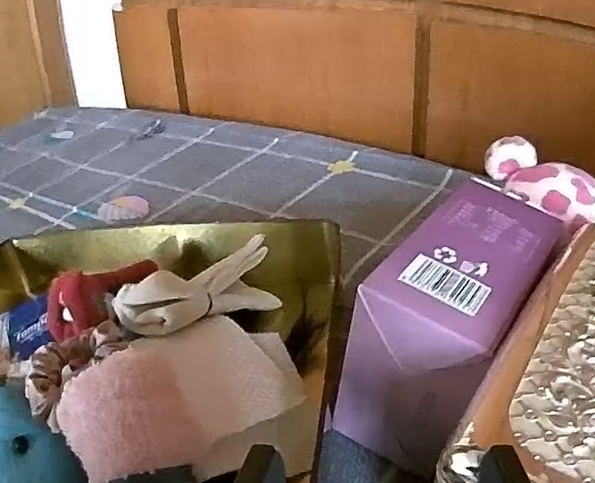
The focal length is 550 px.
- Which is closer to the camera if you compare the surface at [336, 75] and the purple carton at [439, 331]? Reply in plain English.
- Between the surface at [336, 75] and the purple carton at [439, 331], the one closer to the camera is the purple carton at [439, 331].
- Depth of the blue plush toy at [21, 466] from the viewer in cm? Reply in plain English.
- The distance between the lens and the blue plush toy at [21, 466] is 22.3 centimetres.
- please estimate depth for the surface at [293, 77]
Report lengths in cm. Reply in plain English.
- The depth of the surface at [293, 77] is 67.4 centimetres.
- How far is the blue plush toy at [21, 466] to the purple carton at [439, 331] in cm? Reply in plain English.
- The distance separating the blue plush toy at [21, 466] and the purple carton at [439, 331] is roughly 20.0 centimetres.
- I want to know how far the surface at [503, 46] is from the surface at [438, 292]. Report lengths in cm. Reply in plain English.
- The actual distance between the surface at [503, 46] and the surface at [438, 292] is close to 37.3 centimetres.
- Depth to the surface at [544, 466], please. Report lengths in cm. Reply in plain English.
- The surface at [544, 466] appears at a camera distance of 13.9 centimetres.
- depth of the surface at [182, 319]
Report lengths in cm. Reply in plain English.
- The camera depth at the surface at [182, 319] is 30.5 centimetres.
